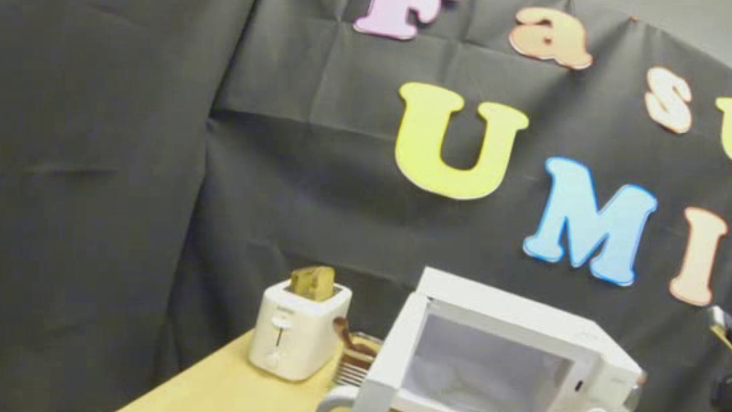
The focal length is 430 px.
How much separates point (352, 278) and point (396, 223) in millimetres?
208

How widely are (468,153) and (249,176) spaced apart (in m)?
0.608

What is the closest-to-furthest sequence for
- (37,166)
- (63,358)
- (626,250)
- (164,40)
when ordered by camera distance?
(37,166), (63,358), (164,40), (626,250)

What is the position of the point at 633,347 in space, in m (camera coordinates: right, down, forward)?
(0.835, 0.415, 1.040)

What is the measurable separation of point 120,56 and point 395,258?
2.939 feet

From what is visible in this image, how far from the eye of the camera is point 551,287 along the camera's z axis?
1122 millimetres

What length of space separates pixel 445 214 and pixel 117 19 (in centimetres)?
97.8

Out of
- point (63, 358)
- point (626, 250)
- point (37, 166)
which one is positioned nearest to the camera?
point (37, 166)

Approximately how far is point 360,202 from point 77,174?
2.344 feet

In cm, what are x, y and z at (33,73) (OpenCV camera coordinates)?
(-57.0, -32.4, 56.7)

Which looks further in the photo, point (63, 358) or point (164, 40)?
point (164, 40)

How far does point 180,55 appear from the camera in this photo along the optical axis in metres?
0.943

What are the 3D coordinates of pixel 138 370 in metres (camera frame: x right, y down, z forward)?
(-0.625, 0.493, 0.961)

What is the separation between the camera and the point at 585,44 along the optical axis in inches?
44.08

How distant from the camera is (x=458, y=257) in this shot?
45.27 inches

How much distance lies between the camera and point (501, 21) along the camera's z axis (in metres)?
1.164

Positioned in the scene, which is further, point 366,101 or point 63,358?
point 366,101

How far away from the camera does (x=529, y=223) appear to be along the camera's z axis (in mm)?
1132

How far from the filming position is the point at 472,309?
67.7 cm

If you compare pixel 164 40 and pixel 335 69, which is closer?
pixel 164 40

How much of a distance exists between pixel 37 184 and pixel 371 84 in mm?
890

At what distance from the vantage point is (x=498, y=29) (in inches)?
45.70

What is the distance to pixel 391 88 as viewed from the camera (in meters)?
1.173
